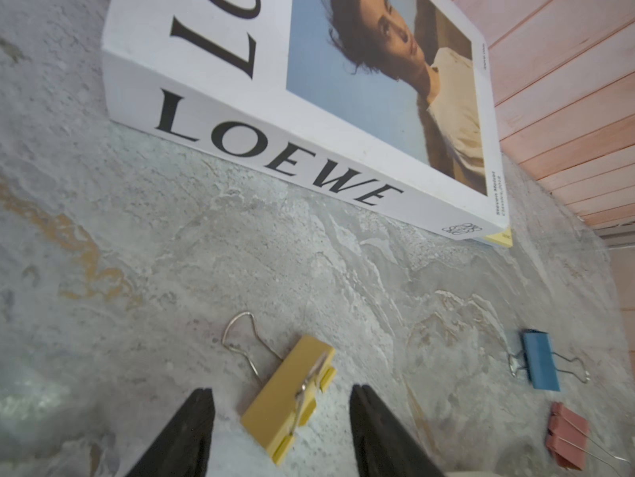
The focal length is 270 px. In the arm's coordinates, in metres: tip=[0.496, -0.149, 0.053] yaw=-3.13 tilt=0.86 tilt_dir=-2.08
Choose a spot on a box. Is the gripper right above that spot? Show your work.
Box: pixel (340, 95)
Going straight down, the gripper lands at: (243, 376)
Error right in the picture ≈ 0.028 m
Error up in the picture ≈ 0.125 m
Picture right, in the arm's axes = (cos(yaw), sin(yaw)) = (cos(-3.13), sin(-3.13)) = (-1.000, -0.012)
Picture up, in the arm's axes = (-sin(yaw), cos(yaw)) = (0.012, -1.000)
Move = error right × picture right + error up × picture up = 0.028 × (-1.000, -0.012) + 0.125 × (0.012, -1.000) = (-0.026, -0.125) m
Target = tip + move = (0.496, -0.149) + (-0.026, -0.125) = (0.470, -0.274) m
Distance to move = √((-0.026)² + (-0.125)²) = 0.128 m
Lined up (within 0.02 m)? 0.128 ≥ 0.02, so no
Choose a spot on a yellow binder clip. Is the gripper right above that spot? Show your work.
Yellow binder clip: pixel (281, 408)
Going straight down, the gripper lands at: (243, 376)
Error right in the picture ≈ 0.013 m
Error up in the picture ≈ -0.010 m
Picture right, in the arm's axes = (cos(yaw), sin(yaw)) = (cos(-3.13), sin(-3.13)) = (-1.000, -0.012)
Picture up, in the arm's axes = (-sin(yaw), cos(yaw)) = (0.012, -1.000)
Move = error right × picture right + error up × picture up = 0.013 × (-1.000, -0.012) + (-0.010) × (0.012, -1.000) = (-0.013, 0.010) m
Target = tip + move = (0.496, -0.149) + (-0.013, 0.010) = (0.483, -0.139) m
Distance to move = √((-0.013)² + 0.010²) = 0.016 m
Lined up (within 0.02 m)? 0.016 < 0.02, so yes
